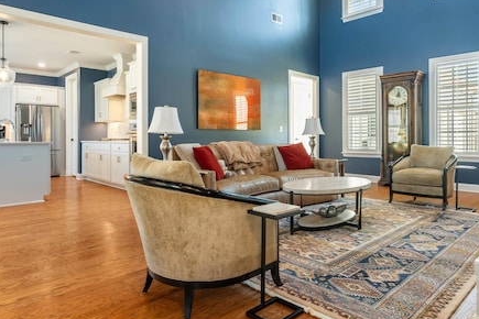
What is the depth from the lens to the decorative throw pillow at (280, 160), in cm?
502.7
